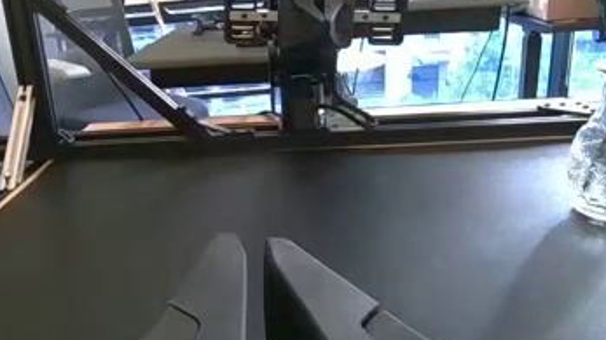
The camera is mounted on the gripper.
nearer the camera, the spot at (521, 122) or the spot at (145, 239): spot at (145, 239)
more distant: the spot at (371, 323) or the spot at (34, 129): spot at (34, 129)
range to the spot at (285, 232) (m): 0.530
range the spot at (145, 239) to the spot at (285, 232) (m): 0.131
the spot at (243, 40) range from camera (m): 0.581
